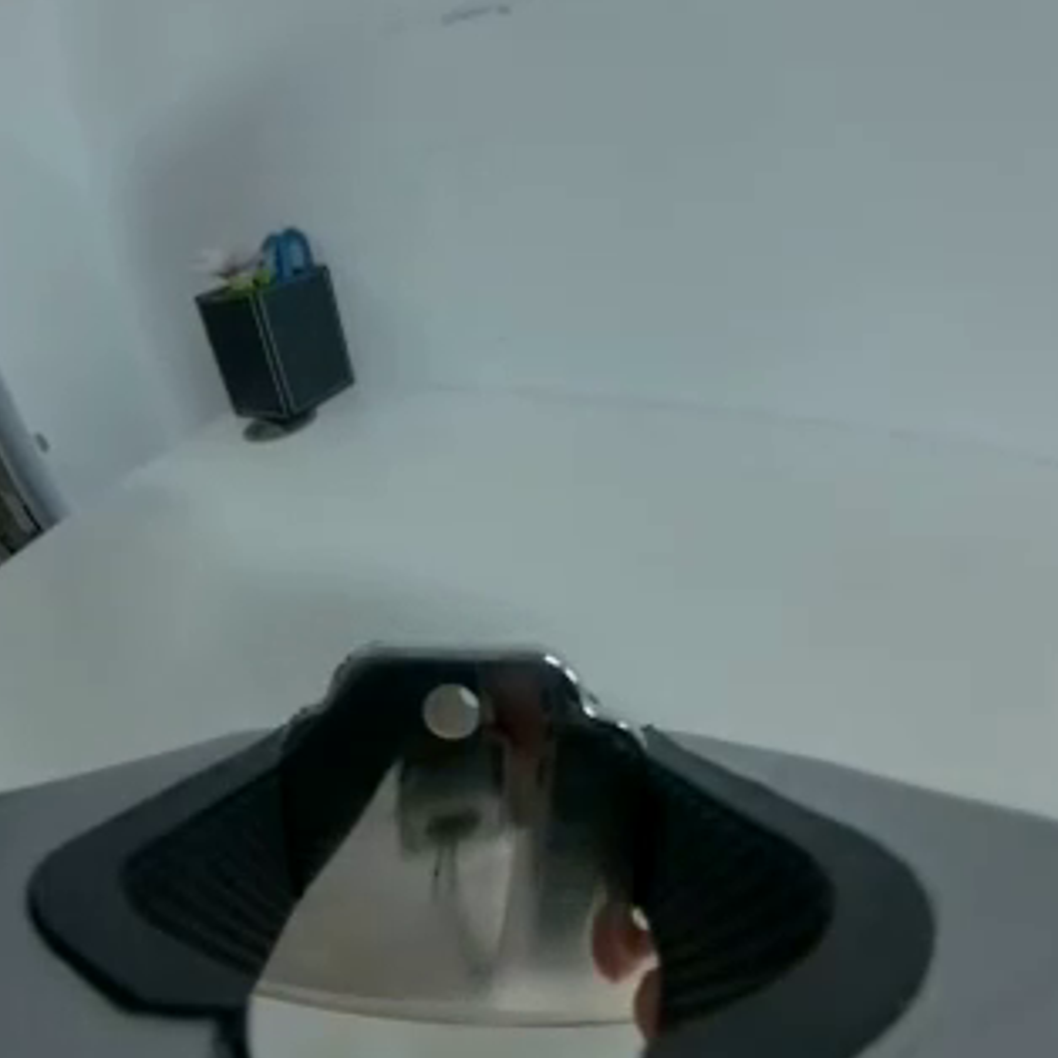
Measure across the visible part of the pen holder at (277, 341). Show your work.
Physical span ~ 11.4 cm
Edges: (219, 368), (341, 330)
Span in pixels = sqrt((341 - 219)**2 + (368 - 330)**2) = 128 px
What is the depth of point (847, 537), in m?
0.229
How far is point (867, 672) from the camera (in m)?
0.170
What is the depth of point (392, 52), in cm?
29.6
